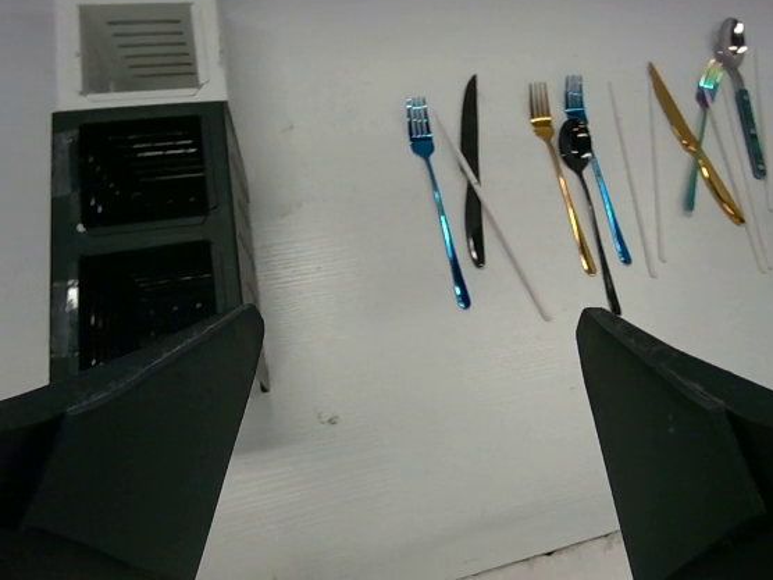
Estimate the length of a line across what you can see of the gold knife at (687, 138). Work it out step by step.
True span ≈ 19.8 cm
Opposite edges: (649, 74), (739, 225)
Span in the image = √((739 − 649)² + (225 − 74)²) = 176 px
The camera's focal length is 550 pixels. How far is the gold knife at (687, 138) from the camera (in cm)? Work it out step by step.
Distance = focal length × true span / span in the image = 550 × 19.8 / 176 = 61.9 cm
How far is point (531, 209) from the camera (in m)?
0.538
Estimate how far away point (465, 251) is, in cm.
51.0
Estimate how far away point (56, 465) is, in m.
0.071
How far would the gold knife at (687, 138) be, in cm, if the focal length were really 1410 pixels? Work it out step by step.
Distance = focal length × true span / span in the image = 1410 × 19.8 / 176 = 158.6 cm
